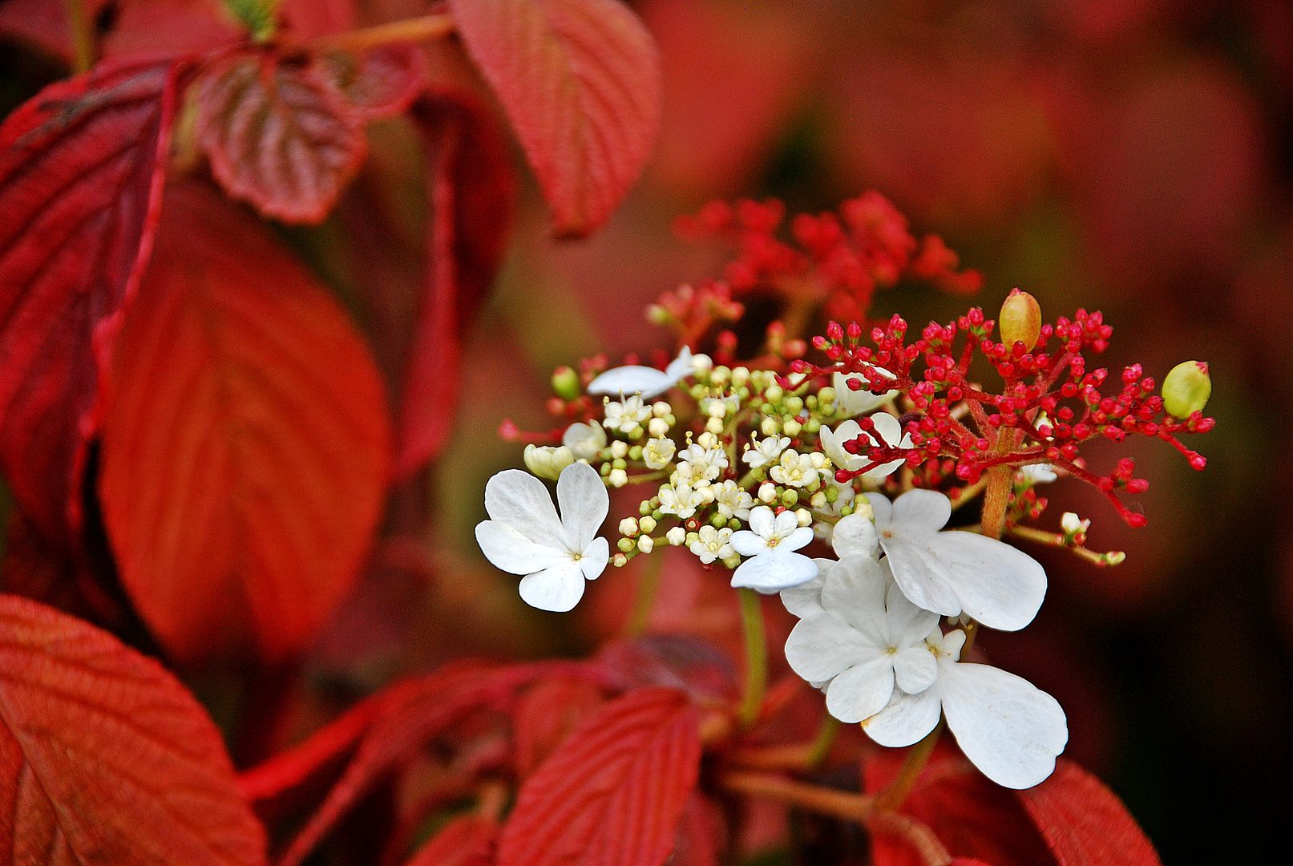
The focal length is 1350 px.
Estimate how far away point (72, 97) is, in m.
0.194
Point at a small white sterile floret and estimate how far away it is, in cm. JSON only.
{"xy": [979, 716], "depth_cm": 16.4}
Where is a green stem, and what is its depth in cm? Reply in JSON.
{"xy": [753, 656], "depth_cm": 20.1}
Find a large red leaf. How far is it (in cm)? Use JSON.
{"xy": [240, 439], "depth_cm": 22.3}
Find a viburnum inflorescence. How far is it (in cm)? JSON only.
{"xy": [865, 467], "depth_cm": 16.4}
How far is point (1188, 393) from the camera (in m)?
0.160
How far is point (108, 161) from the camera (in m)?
0.194
